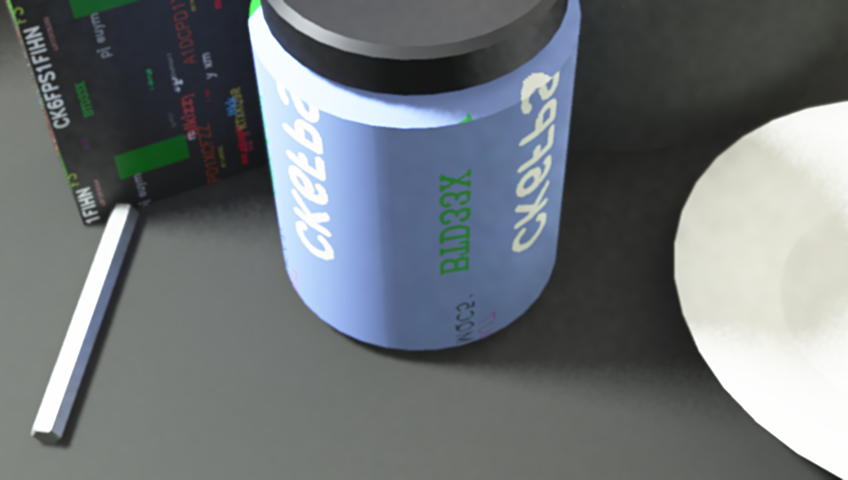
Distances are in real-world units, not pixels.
**Question:** How much is the distance from the spot at [28, 50] to the spot at [687, 181]?
**Answer:** Straight line: 202 millimeters.

**Question:** 260 millimeters — is the spot at [525, 197] closer than that to the camera? Write 1 for yes and 0 for no.
**Answer:** 0

**Question:** Between the spot at [840, 10] and the spot at [248, 14], how far is it?
**Answer:** About 187 millimeters, straight-line.

**Question:** distance between the spot at [525, 197] and the spot at [83, 124]?
**Answer:** Looks like 132 millimeters.

**Question:** Estimate the extra distance from the camera to the spot at [687, 181] compared with the spot at [270, 105].
**Answer:** By about 92 millimeters.

